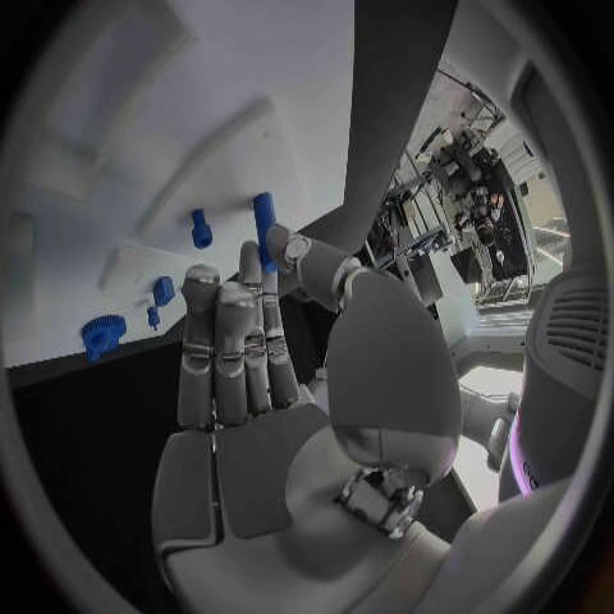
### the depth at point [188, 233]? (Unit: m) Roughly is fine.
It's roughly 0.11 meters from the lens.

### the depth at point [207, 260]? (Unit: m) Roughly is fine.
It's roughly 0.16 meters from the lens.

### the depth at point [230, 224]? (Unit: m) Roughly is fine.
It's roughly 0.14 meters from the lens.

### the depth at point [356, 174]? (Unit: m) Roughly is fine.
It's roughly 0.16 meters from the lens.

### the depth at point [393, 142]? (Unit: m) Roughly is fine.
It's roughly 0.13 meters from the lens.

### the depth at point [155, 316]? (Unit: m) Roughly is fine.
It's roughly 0.15 meters from the lens.

